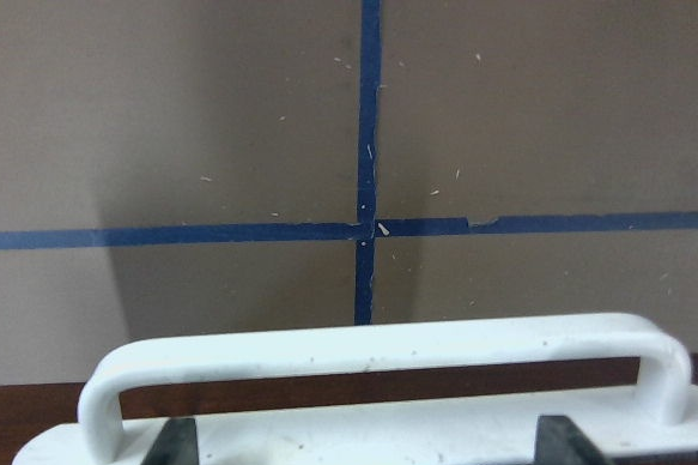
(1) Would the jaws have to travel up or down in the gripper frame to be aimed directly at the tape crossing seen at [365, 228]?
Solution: up
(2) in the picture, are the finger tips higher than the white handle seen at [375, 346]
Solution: no
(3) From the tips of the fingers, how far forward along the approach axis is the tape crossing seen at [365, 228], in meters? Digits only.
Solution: 0.150
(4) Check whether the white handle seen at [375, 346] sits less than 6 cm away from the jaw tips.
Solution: yes
